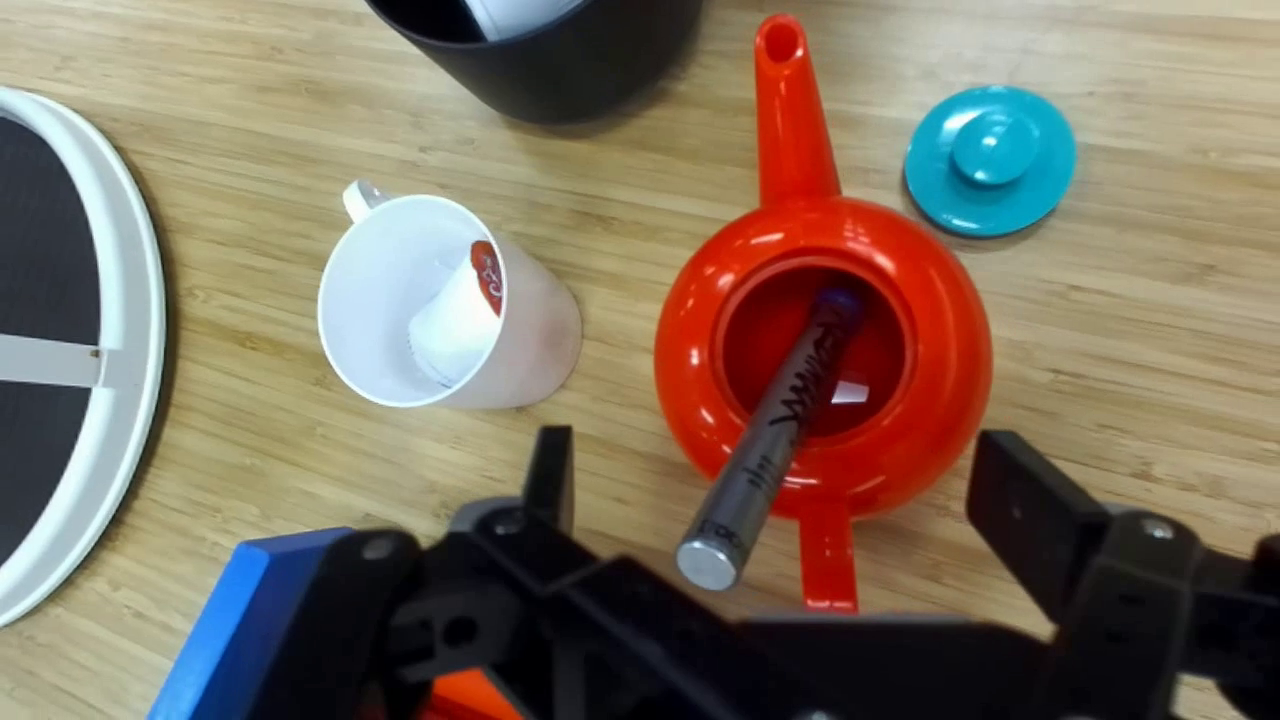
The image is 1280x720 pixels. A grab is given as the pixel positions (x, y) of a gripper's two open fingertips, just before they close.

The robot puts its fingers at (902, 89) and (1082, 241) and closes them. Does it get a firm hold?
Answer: Yes

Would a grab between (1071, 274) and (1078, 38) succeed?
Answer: No

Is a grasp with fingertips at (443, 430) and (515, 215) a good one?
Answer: Yes

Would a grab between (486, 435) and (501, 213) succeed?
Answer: Yes

